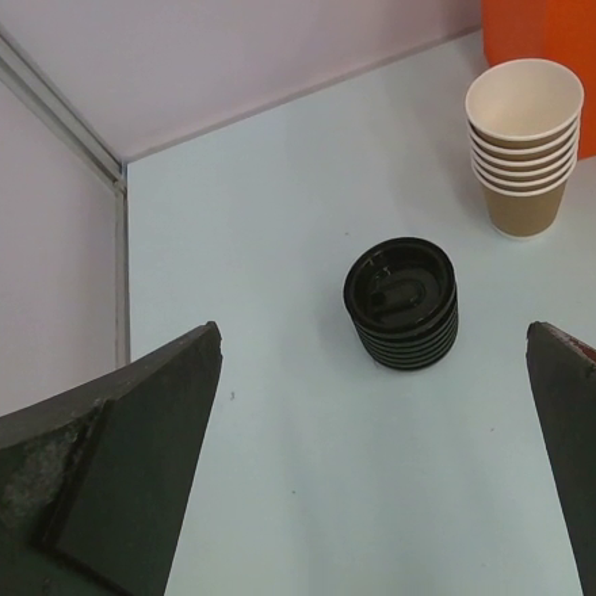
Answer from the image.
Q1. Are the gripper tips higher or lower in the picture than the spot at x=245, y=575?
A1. Higher.

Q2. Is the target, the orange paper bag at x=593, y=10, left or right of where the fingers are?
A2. Right.

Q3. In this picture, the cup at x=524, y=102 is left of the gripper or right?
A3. Right.

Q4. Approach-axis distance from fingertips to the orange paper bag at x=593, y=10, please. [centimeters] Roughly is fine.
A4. Roughly 33 cm.

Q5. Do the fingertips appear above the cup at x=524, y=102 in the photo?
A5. No.

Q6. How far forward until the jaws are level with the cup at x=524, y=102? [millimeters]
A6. Roughly 312 mm.

